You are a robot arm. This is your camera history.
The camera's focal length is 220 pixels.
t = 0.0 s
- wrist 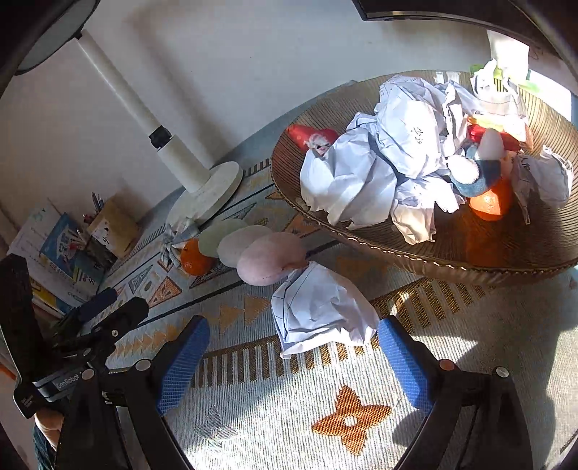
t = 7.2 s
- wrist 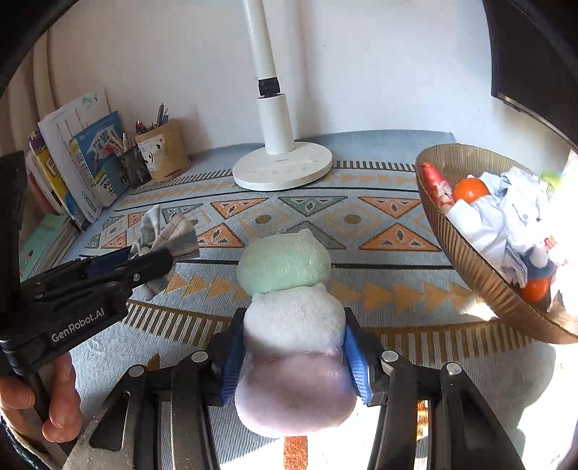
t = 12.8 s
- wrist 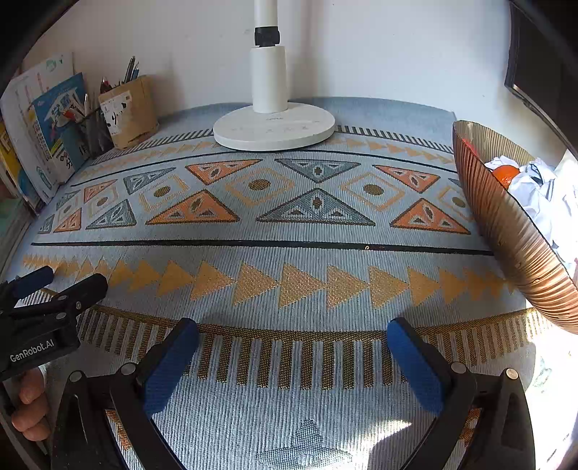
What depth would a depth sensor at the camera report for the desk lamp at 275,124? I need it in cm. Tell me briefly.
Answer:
Depth: 22.6 centimetres.
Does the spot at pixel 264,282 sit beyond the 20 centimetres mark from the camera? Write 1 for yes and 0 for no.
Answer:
0
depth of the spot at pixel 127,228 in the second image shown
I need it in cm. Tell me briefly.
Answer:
Looks like 29.9 centimetres.
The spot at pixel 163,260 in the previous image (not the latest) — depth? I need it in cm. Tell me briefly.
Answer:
Close to 14.3 centimetres.
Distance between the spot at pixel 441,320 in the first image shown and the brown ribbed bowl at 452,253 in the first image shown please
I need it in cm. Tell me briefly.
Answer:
Looks like 4.3 centimetres.
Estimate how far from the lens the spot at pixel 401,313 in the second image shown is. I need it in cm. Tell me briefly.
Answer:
14.9 centimetres.
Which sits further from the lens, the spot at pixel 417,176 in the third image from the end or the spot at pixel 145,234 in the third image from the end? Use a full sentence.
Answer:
My answer is the spot at pixel 145,234 in the third image from the end.
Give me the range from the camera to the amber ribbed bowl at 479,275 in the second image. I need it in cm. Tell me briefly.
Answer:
About 9.3 centimetres from the camera.
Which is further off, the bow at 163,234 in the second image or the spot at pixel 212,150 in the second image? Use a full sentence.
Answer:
I'd go with the spot at pixel 212,150 in the second image.
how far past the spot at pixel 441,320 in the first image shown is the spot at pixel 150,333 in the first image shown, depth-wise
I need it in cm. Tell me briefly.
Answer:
Something like 11.0 centimetres.
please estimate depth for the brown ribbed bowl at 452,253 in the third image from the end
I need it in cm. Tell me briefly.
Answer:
Roughly 11.3 centimetres from the viewpoint.
